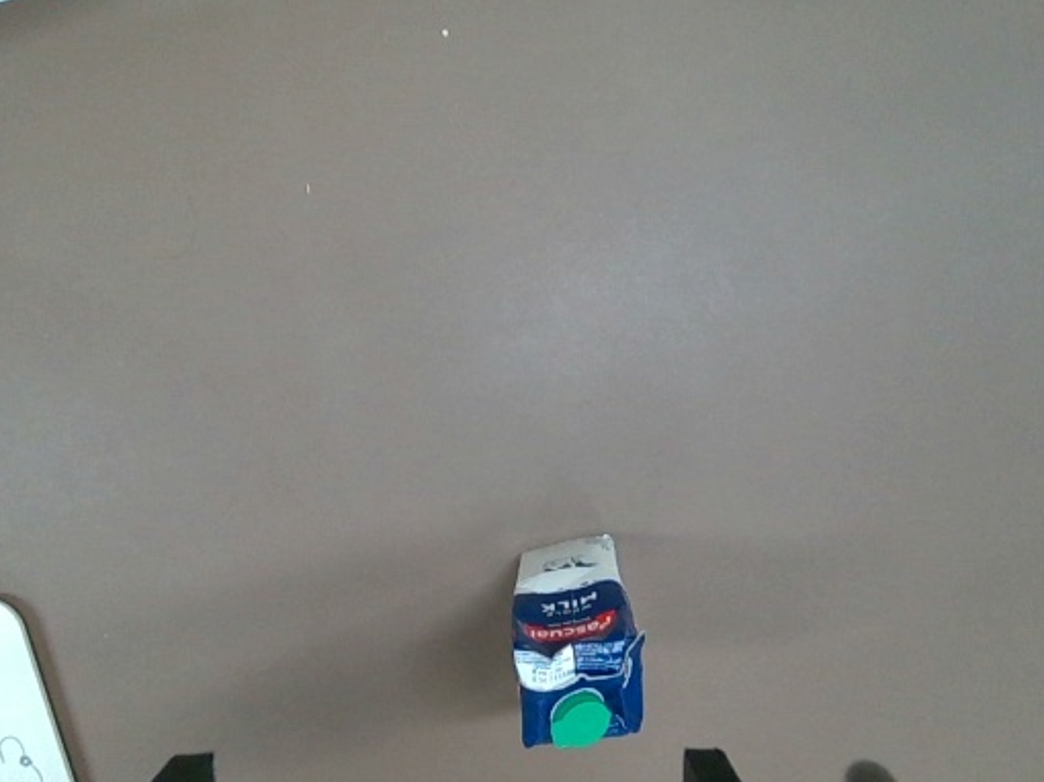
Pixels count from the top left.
width of the green cap @ (582, 717) in scene (cm):
3.4
